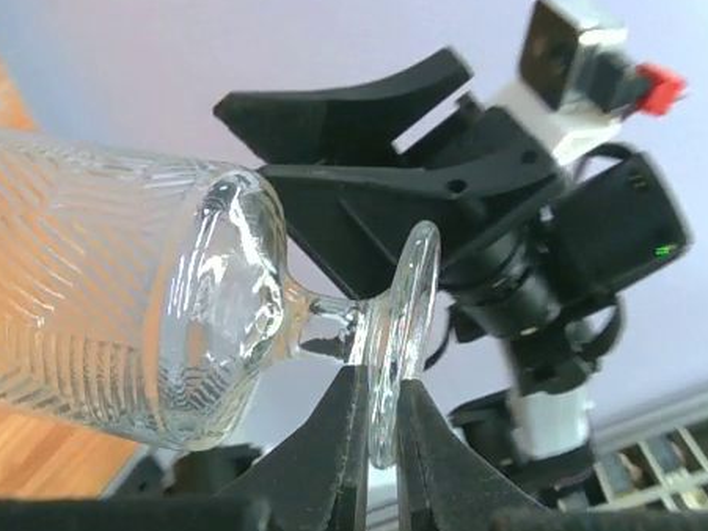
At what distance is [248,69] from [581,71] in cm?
56.6

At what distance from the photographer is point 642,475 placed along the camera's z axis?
5.135 meters

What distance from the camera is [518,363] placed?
1.318ft

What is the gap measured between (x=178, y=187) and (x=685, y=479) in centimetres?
568.5

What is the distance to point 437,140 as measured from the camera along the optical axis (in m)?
0.323

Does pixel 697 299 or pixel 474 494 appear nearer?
pixel 474 494

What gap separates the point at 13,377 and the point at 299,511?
0.326ft

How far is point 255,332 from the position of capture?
0.147 meters

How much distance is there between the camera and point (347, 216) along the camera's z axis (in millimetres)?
266

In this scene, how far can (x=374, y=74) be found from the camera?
782mm

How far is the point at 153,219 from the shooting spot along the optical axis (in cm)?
14.2

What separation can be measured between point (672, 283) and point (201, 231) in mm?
787

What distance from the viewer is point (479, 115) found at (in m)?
0.320

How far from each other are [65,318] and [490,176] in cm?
17.5

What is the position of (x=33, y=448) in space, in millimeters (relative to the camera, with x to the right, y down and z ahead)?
(-267, 153, 568)

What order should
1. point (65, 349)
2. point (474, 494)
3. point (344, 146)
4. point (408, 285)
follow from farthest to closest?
point (344, 146) → point (408, 285) → point (65, 349) → point (474, 494)

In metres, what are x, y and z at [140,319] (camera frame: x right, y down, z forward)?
(-0.042, 0.011, 0.135)

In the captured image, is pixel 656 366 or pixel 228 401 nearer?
pixel 228 401

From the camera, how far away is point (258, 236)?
150 mm

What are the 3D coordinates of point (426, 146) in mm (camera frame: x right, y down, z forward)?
(34, -56, 323)

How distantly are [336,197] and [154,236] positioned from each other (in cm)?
12.8

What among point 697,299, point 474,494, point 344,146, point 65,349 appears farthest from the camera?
point 697,299

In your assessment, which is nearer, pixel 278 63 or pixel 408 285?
pixel 408 285
